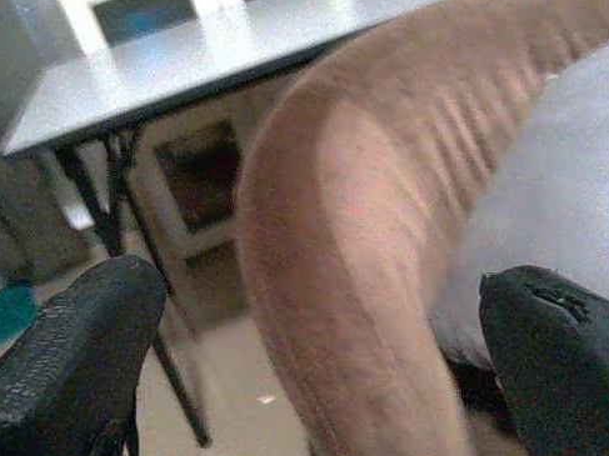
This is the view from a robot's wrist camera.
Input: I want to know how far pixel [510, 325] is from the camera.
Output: Around 92mm
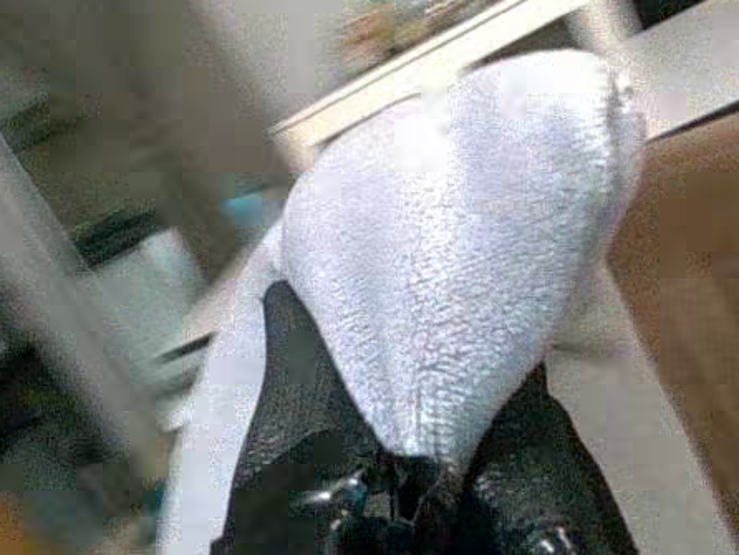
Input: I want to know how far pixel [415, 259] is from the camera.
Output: Around 67mm
